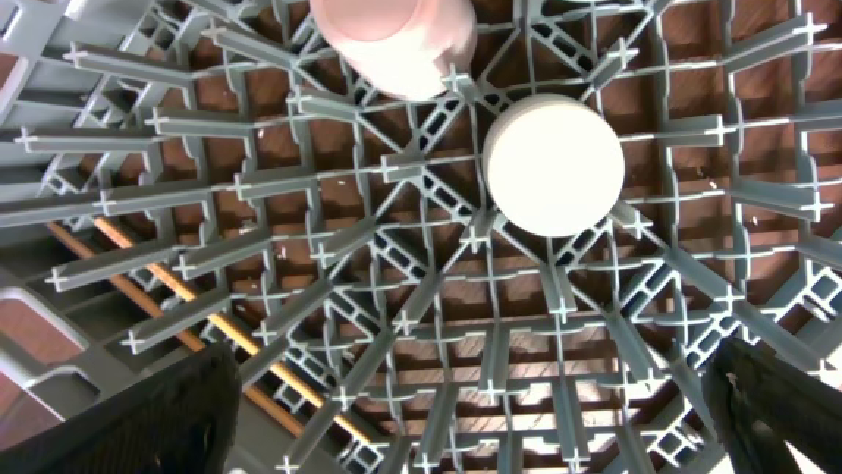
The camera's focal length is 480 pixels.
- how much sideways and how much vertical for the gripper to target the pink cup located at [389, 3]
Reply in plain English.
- Along its own axes, the gripper should go toward the pink cup located at [389, 3] by 3.2 centimeters to the left and 6.6 centimeters up.
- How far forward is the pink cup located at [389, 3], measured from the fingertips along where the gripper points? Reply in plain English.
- In the pointing direction, the distance still to close between the jaws and the pink cup located at [389, 3] is 13.8 centimeters.
